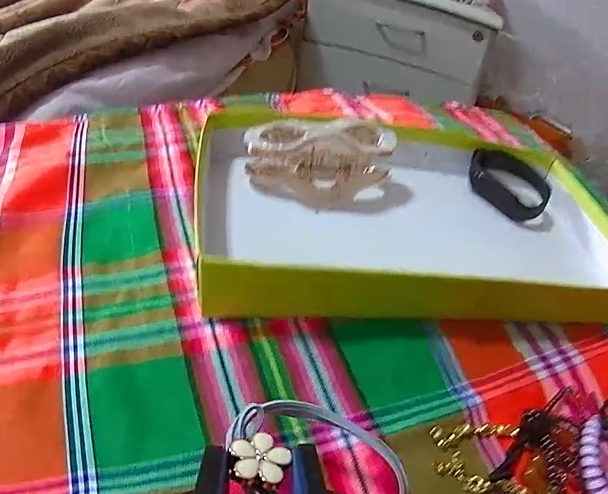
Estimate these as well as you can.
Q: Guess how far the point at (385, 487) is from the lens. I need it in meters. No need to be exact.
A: 0.15 meters
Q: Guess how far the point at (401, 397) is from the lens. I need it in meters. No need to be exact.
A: 0.18 meters
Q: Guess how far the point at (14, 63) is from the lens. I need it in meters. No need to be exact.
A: 0.42 meters
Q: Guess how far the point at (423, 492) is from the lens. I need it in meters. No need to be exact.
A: 0.15 meters
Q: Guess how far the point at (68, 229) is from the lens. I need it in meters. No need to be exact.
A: 0.23 meters
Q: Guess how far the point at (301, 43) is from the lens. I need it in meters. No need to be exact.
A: 0.92 meters
